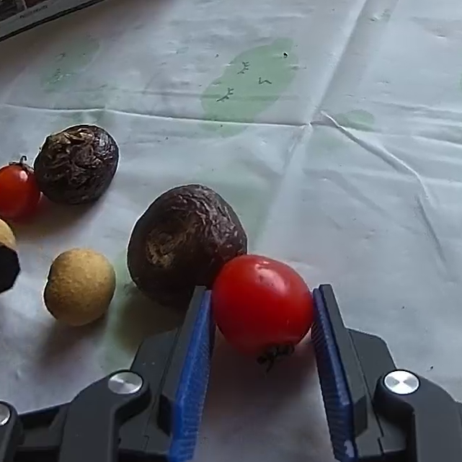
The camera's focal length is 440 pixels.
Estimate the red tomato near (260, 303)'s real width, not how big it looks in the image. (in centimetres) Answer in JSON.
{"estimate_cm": 2.8}
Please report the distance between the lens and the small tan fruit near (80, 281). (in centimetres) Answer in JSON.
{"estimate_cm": 13.5}
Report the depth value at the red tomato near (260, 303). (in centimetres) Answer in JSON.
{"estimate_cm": 10.8}
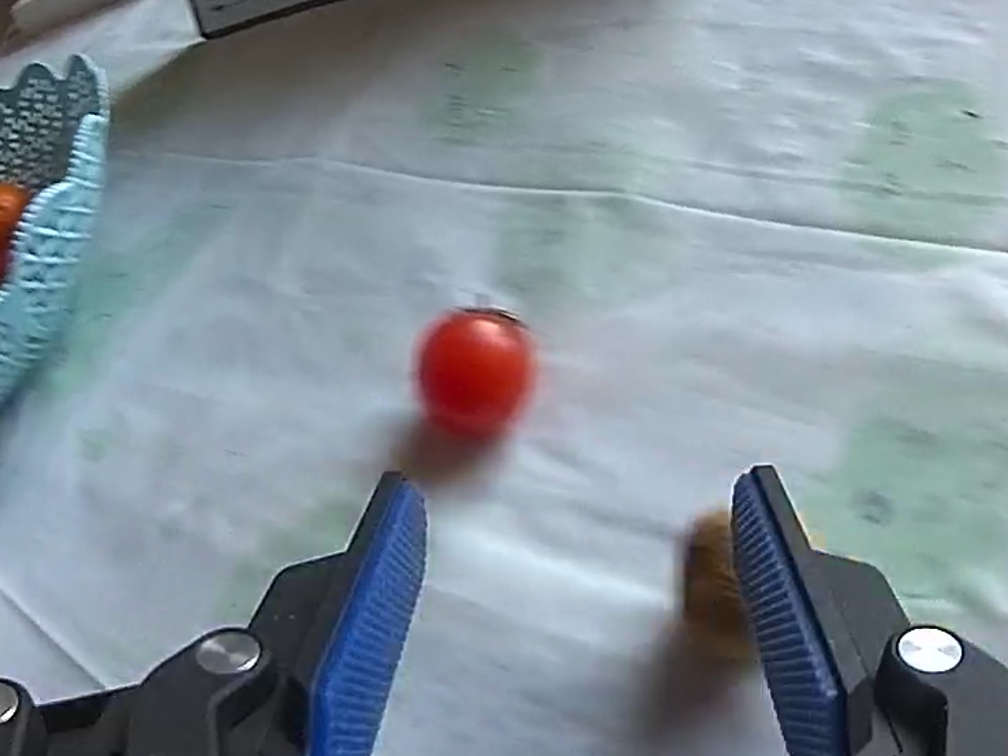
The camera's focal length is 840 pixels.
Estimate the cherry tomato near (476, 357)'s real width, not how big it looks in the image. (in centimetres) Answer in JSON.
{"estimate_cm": 2.6}
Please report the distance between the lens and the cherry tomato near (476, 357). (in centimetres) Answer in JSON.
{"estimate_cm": 17.7}
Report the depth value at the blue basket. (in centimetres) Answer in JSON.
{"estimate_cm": 31.3}
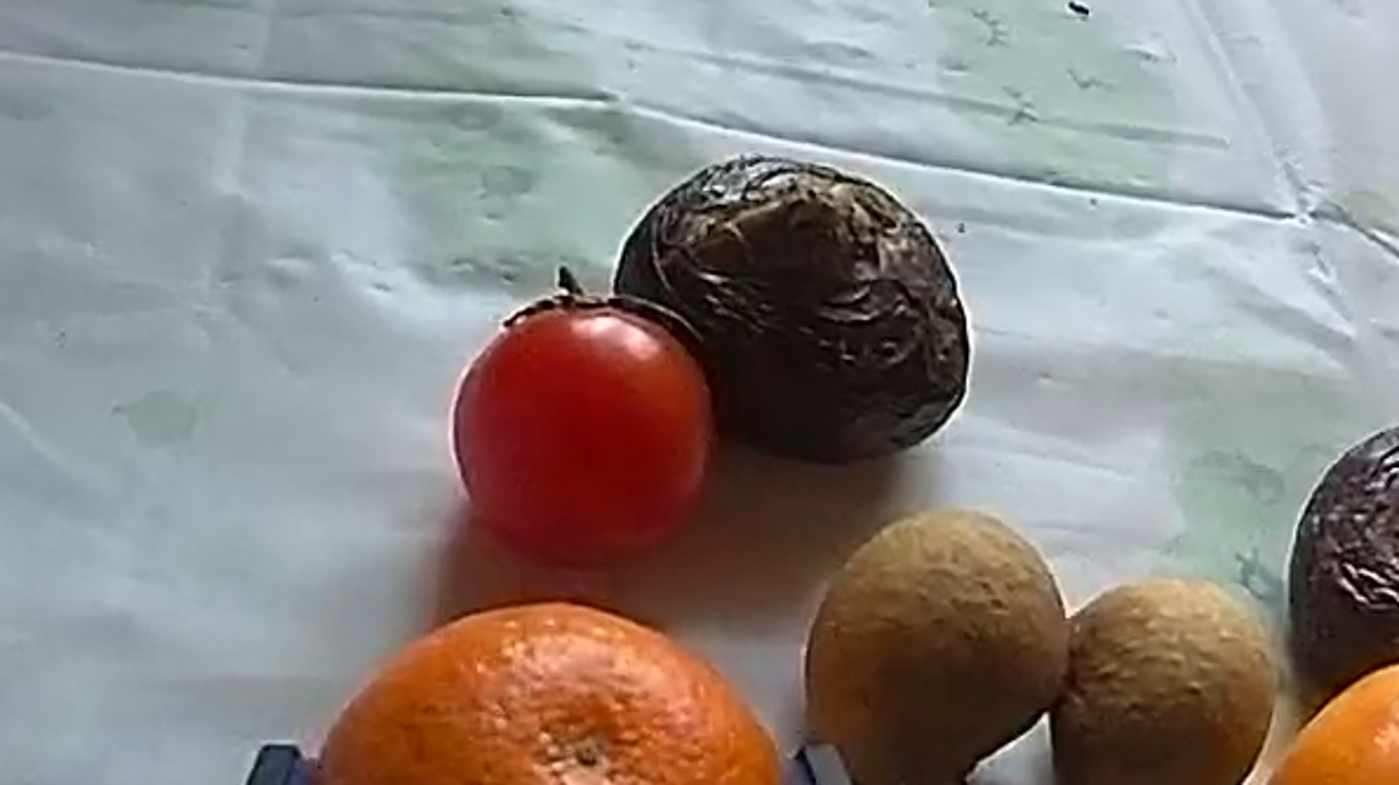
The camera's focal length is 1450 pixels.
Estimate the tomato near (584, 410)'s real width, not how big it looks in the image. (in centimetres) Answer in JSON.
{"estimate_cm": 2.6}
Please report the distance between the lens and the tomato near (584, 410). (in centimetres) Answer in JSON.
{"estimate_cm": 14.3}
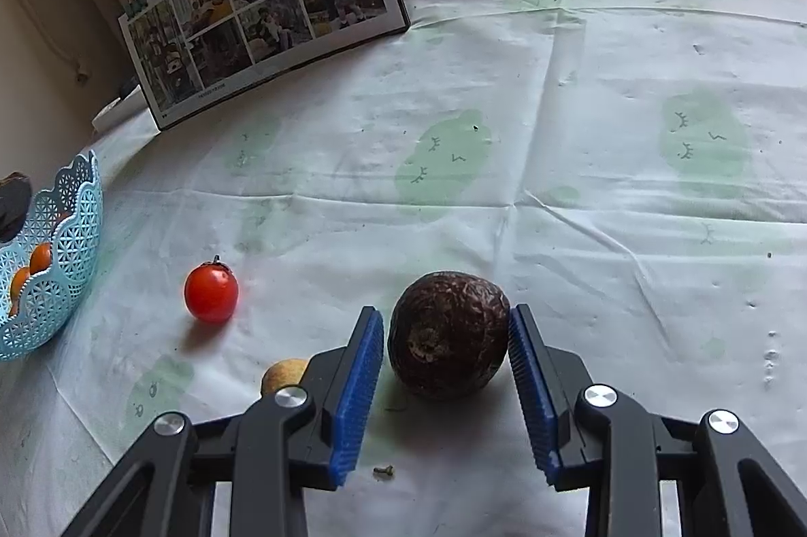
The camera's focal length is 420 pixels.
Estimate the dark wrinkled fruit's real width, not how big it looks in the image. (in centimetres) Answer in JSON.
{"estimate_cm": 3.3}
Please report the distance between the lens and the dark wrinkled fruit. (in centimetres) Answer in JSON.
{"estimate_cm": 10.7}
